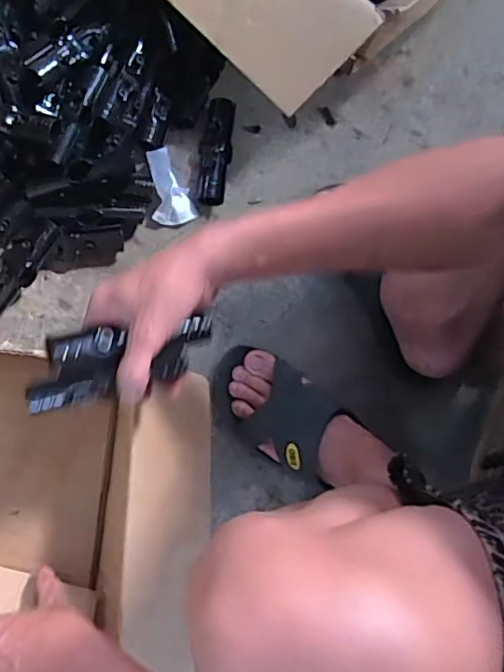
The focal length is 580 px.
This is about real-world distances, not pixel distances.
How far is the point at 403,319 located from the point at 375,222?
0.889 ft

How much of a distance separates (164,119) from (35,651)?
0.549m

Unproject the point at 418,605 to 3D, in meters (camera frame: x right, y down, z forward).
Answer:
(0.060, 0.101, 0.259)

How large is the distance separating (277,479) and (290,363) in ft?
0.428

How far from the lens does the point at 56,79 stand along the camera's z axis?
0.609 metres

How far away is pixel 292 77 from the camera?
63.5 centimetres

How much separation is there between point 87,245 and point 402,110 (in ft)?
1.414

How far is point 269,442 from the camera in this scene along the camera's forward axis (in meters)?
0.675

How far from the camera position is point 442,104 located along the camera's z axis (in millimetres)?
764

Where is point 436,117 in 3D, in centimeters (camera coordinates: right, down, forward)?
(21.9, -28.0, 76.4)

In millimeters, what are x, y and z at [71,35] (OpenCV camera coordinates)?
(-210, -353, 616)

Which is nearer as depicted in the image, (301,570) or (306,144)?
(301,570)

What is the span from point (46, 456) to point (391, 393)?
0.402 m

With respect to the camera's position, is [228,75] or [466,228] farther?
[228,75]

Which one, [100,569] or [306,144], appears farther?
[306,144]

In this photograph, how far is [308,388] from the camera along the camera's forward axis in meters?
0.675

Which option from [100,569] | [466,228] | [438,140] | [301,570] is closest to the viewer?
[301,570]

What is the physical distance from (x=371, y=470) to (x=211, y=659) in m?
0.361

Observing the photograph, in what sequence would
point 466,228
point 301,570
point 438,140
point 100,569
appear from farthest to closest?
point 438,140
point 100,569
point 466,228
point 301,570

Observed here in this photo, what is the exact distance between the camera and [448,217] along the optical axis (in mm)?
419

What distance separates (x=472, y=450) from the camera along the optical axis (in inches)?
29.11

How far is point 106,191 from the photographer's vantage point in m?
0.654

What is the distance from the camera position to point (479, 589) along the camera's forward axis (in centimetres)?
28.5
